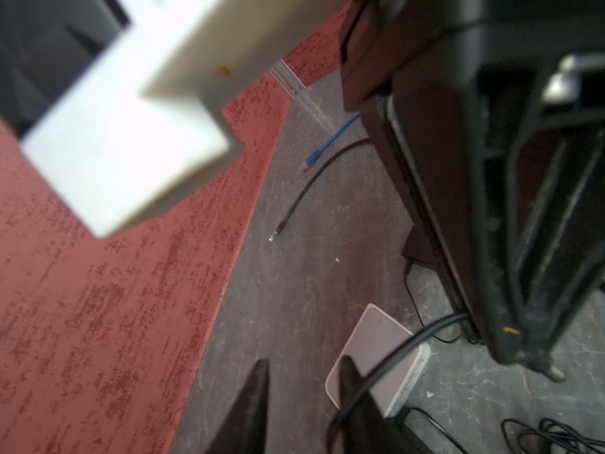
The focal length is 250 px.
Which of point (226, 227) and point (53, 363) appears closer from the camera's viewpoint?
point (53, 363)

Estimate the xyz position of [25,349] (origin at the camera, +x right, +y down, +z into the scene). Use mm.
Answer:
(-391, 161, 363)

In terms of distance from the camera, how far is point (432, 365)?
241 mm

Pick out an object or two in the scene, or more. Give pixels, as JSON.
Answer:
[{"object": "blue cable", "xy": [330, 139]}]

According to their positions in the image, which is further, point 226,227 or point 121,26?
point 226,227

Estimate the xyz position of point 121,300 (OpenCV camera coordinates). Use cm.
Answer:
(-31.2, 11.8, 44.3)

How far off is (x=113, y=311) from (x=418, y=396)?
0.470 m

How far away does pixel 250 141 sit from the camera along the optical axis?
2.117 feet

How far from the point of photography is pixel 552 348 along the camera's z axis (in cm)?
7.1

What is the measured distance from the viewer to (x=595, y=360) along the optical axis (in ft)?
0.582

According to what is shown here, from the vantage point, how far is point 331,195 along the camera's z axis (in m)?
0.440

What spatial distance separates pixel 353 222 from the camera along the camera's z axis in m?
0.382

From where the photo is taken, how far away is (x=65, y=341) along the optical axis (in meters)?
0.392

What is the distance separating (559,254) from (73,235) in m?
0.545

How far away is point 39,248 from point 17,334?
0.112m

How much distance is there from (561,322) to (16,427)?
0.591 metres

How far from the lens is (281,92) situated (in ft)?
2.397

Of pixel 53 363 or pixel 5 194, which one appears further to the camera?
pixel 53 363
